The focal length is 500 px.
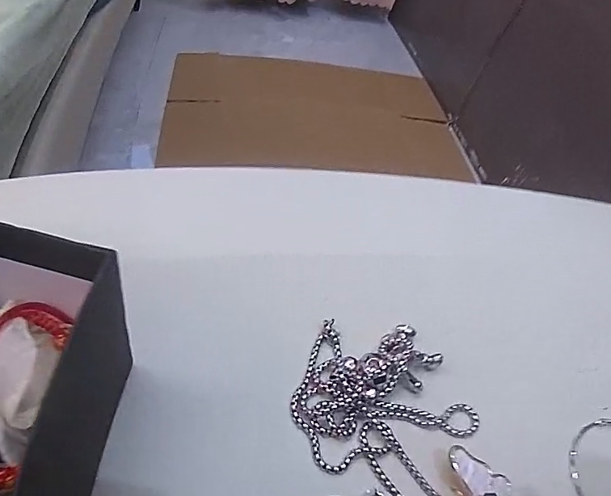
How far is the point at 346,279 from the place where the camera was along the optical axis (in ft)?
0.710

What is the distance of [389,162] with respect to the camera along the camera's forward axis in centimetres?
105.6

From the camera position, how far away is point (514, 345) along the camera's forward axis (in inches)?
8.25

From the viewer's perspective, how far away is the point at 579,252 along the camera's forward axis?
0.267 m

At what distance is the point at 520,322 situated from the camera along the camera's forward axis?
220mm

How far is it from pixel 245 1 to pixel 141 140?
85.8cm

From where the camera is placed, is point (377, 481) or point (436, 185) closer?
point (377, 481)

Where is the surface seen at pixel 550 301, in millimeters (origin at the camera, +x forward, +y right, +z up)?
(234, 126, -24)

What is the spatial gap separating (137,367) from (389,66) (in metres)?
1.382

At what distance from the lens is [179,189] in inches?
9.27

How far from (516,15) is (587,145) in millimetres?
409

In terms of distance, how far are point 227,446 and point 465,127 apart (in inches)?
45.27

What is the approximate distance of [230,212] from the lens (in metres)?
0.230

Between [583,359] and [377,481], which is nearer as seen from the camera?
[377,481]

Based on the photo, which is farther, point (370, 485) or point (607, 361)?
point (607, 361)

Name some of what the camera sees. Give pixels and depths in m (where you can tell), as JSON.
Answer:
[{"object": "white table", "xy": [222, 248], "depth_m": 0.215}, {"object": "open black box", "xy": [89, 442], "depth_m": 0.129}, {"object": "tangled silver chain", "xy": [372, 414]}, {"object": "white butterfly pendant", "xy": [470, 494]}]

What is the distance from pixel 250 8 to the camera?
151.5cm

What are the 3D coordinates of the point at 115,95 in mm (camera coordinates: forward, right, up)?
(1070, -451, 374)
